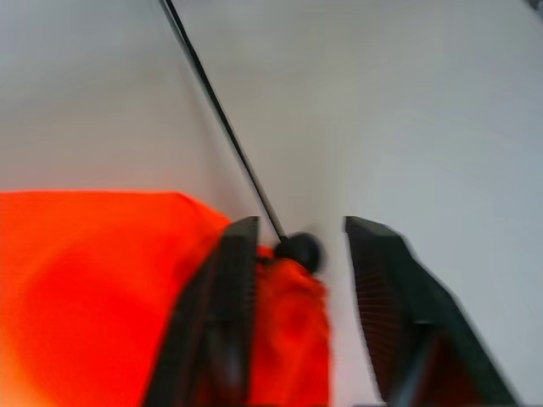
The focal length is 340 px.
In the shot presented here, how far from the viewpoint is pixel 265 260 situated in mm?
115

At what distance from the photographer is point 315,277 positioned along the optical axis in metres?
0.113

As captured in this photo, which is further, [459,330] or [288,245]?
[288,245]

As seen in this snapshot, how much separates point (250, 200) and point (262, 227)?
0.48 inches

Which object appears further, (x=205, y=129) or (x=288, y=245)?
(x=205, y=129)

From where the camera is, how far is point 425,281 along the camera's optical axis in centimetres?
7.1

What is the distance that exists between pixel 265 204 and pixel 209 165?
0.096ft

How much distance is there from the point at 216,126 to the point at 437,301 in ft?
0.357

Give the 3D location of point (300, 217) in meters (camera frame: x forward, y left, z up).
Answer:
(0.126, -0.011, -0.005)

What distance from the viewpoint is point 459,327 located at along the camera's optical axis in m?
0.066

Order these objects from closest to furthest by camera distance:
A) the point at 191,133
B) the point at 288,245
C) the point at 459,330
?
the point at 459,330 < the point at 288,245 < the point at 191,133

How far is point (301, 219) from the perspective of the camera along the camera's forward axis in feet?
0.413

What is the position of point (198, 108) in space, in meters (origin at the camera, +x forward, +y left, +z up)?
(0.148, 0.032, 0.043)

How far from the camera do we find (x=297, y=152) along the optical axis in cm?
13.8

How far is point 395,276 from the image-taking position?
0.072 meters

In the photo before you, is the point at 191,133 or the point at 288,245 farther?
the point at 191,133

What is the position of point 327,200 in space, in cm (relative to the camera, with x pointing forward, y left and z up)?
(12.8, -2.2, 0.2)

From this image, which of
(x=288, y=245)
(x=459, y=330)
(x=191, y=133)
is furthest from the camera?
(x=191, y=133)

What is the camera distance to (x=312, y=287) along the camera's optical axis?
11.4 cm

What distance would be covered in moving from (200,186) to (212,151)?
17 mm

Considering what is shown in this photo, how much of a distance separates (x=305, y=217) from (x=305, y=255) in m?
0.017

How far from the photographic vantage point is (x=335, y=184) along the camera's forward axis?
0.131 m
